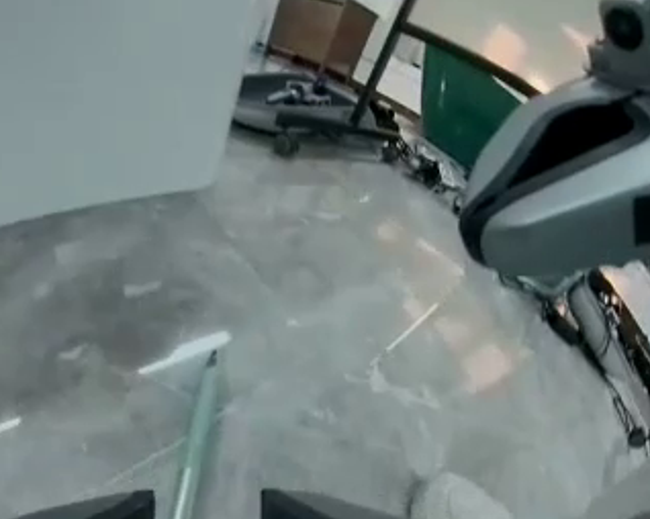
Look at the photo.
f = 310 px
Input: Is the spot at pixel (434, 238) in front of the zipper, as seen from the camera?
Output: not in the image
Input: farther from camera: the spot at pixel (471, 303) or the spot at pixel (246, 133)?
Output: the spot at pixel (246, 133)
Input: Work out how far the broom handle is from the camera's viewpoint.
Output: 0.172 m
